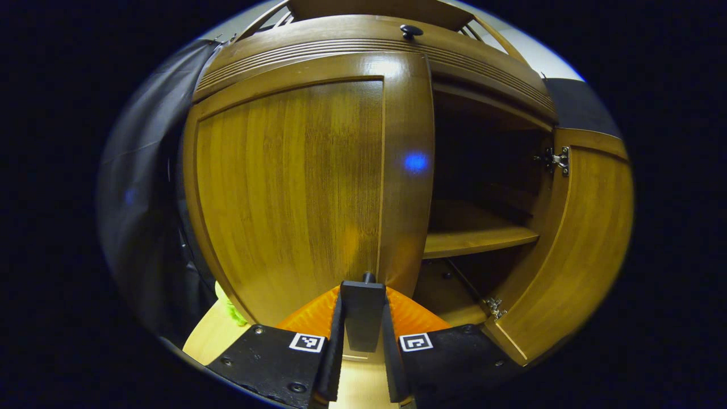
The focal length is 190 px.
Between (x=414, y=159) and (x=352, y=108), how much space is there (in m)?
0.052

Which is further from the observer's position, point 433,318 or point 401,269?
point 401,269

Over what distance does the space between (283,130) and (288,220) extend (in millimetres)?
72

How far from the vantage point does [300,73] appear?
8.5cm

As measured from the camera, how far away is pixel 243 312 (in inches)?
7.11

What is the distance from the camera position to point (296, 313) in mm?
88

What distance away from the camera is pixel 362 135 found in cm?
10.2

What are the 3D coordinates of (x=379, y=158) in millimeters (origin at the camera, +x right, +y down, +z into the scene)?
(10, -32, 106)

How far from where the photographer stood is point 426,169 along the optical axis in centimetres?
10.5

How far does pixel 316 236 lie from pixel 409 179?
7.7cm

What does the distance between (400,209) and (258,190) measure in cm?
10.2

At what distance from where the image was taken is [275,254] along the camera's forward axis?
13.5 cm

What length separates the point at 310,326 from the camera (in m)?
0.075

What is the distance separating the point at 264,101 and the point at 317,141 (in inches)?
2.20

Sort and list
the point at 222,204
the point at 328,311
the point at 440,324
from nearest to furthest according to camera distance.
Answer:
the point at 440,324 < the point at 328,311 < the point at 222,204

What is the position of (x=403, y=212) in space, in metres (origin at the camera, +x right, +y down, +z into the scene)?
(0.026, 0.004, 0.115)

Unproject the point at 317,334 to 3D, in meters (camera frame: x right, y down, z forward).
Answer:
(-0.022, 0.073, 0.067)

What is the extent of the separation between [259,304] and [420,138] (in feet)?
0.837

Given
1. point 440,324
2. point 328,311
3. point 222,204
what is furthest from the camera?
point 222,204

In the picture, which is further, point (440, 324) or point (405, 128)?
point (405, 128)

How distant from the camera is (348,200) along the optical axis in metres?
0.116

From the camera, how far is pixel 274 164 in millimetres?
111
